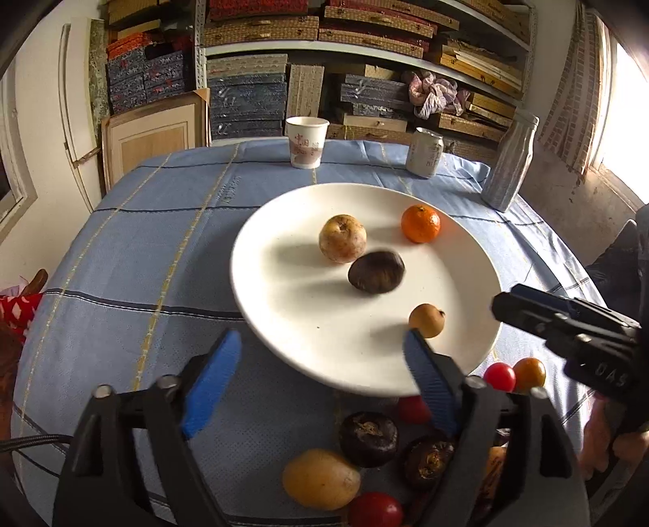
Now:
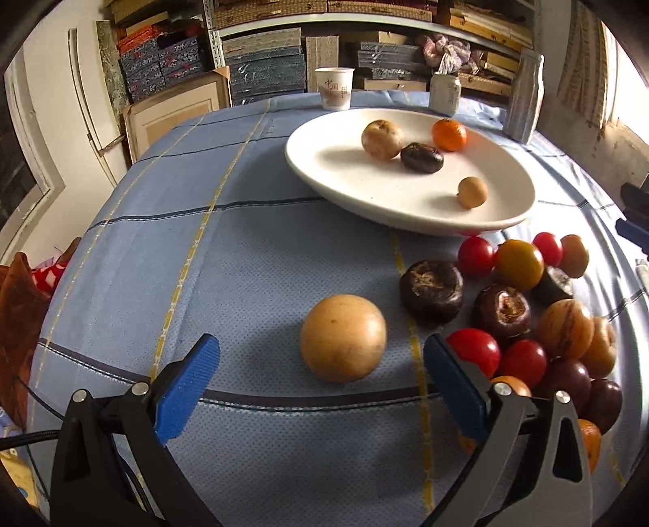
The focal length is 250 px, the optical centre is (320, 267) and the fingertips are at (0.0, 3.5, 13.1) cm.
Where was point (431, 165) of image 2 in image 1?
[389, 281]
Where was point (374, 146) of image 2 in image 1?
[332, 253]
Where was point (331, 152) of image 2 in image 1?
[285, 247]
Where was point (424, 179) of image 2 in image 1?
[378, 301]
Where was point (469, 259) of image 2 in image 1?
[407, 410]
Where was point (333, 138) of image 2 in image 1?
[290, 225]
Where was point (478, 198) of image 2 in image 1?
[433, 329]
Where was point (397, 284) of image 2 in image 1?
[337, 431]
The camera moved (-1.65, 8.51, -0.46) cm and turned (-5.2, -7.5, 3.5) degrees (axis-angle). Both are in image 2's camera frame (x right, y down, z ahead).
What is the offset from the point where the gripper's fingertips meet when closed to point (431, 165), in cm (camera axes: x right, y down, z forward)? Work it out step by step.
Match in image 1: (389, 281)
Lens distortion: too large to triangulate
Estimated depth ≈ 21.3 cm
Right of the camera ≈ 10.9 cm
Down from the camera ≈ -10.0 cm
Offset = (right, down, depth) - fingertips = (10.9, -10.0, 21.3) - (0.0, 3.5, 13.1) = (10.9, -13.5, 8.2) cm
Between the fingers? no
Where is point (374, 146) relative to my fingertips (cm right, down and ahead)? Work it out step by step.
Match in image 1: (332, 253)
Lens distortion: too large to triangulate
Estimated depth ≈ 22.5 cm
Right of the camera ≈ 5.4 cm
Down from the camera ≈ -12.0 cm
Offset = (right, down, depth) - fingertips = (5.4, -12.0, 22.5) - (0.0, 3.5, 13.1) = (5.4, -15.5, 9.4) cm
Between the fingers? no
